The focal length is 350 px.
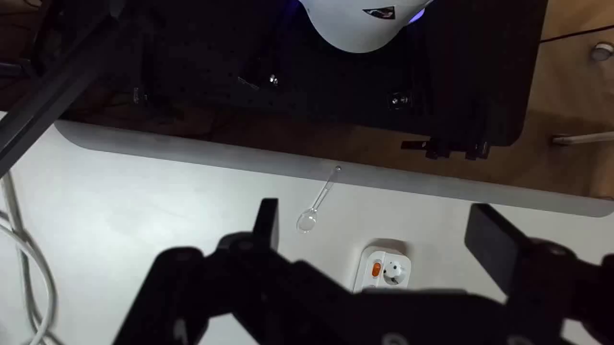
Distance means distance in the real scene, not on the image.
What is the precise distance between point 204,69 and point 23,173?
283 millimetres

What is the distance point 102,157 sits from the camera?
0.500 m

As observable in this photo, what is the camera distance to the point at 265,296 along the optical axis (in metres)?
0.097

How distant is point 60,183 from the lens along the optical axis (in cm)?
49.2

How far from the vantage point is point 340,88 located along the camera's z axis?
53.4cm

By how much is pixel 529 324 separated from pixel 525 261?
0.120ft

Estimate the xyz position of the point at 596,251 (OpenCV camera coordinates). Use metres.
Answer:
(0.561, 0.150, 0.685)

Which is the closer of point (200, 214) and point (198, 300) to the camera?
point (198, 300)

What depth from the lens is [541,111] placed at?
1.510 metres

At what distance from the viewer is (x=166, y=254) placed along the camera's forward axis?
0.352 feet

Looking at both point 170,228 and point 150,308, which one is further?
point 170,228

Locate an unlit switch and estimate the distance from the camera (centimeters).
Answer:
[377,269], 59.0 centimeters

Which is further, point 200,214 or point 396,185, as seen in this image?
point 396,185

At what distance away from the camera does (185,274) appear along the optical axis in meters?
0.099

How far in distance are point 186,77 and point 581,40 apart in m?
1.731

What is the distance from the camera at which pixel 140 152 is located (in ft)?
1.675

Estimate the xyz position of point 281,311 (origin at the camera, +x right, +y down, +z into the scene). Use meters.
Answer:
(-0.007, 0.037, 0.095)

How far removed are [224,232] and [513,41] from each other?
561 millimetres
